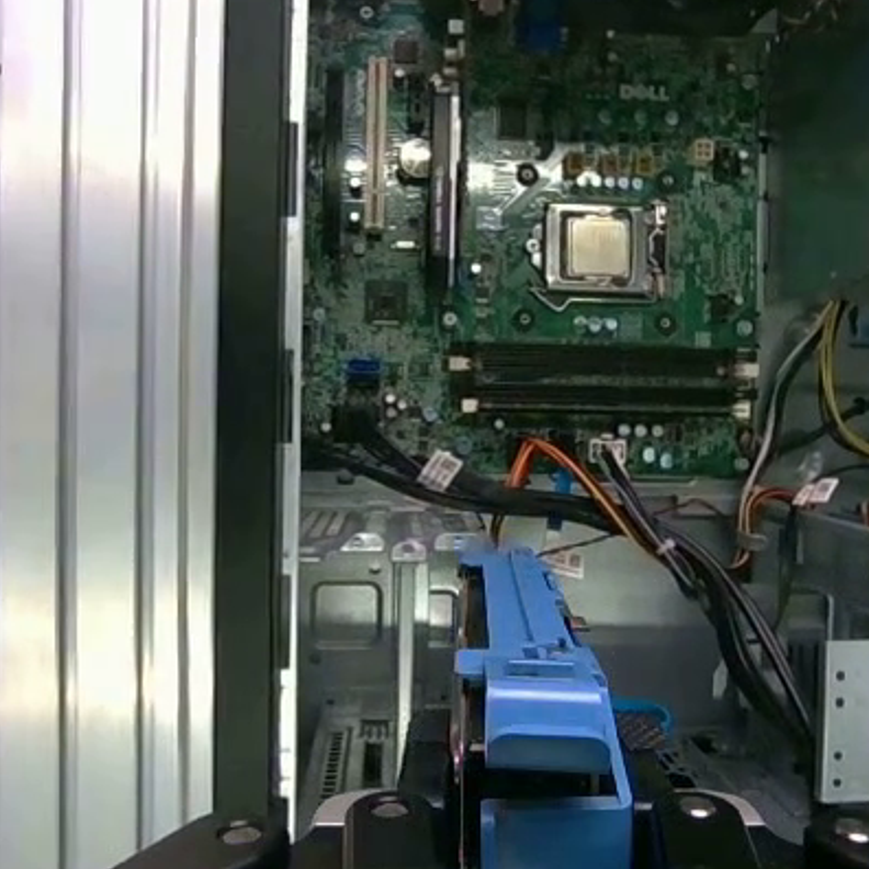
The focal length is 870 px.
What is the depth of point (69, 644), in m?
0.453
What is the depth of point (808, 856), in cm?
11.1
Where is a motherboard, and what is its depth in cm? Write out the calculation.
Location: (532, 207)
Opposite edges: (525, 430), (539, 24)
Apparent size = sqrt((539 - 525)^2 + (430 - 24)^2) = 406 px
True size: about 20.9 cm
Distance = focal length * true size / apparent size = 870 * 20.9 / 406 = 44.8 cm
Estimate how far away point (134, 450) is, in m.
0.454
